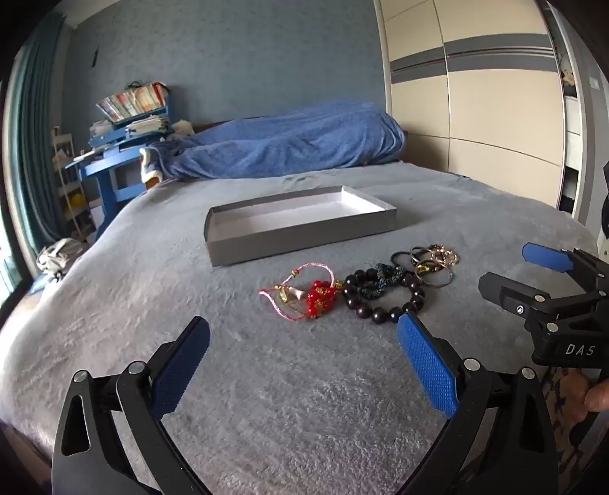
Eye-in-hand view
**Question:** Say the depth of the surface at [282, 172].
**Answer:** 108.2 centimeters

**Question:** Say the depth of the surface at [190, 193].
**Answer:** 79.9 centimeters

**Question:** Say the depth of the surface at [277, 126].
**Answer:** 120.5 centimeters

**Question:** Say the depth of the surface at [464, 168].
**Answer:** 126.6 centimeters

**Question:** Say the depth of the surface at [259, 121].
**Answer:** 123.2 centimeters

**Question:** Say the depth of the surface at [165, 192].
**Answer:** 78.9 centimeters

